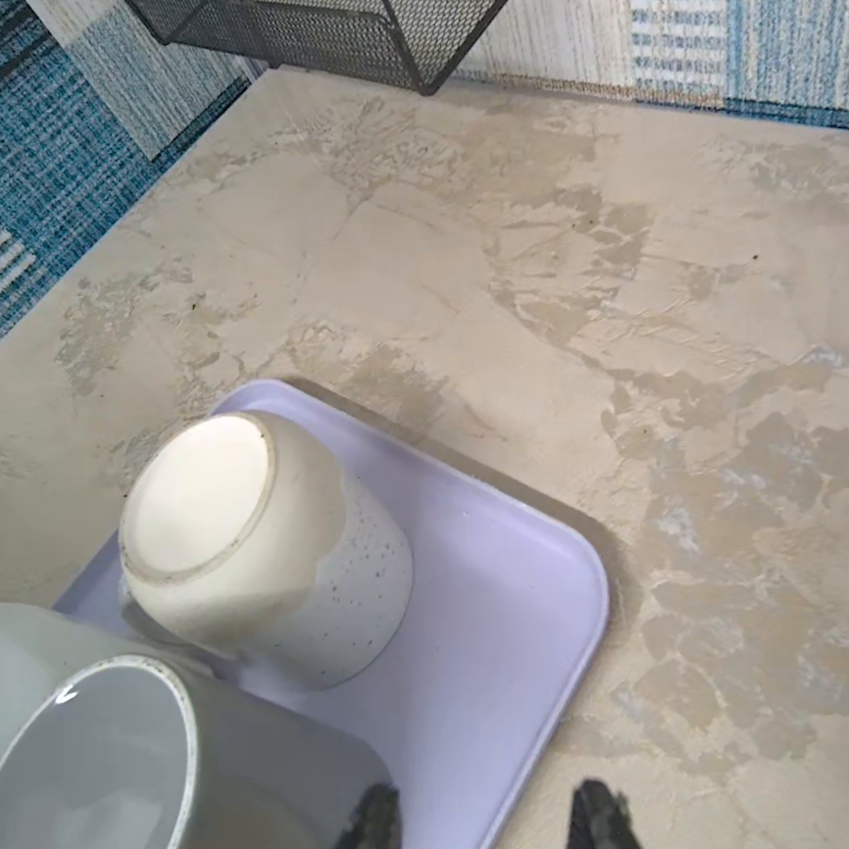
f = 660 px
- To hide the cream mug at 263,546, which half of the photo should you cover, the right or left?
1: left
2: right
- 1
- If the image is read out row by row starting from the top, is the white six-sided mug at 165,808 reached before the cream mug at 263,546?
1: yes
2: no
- 2
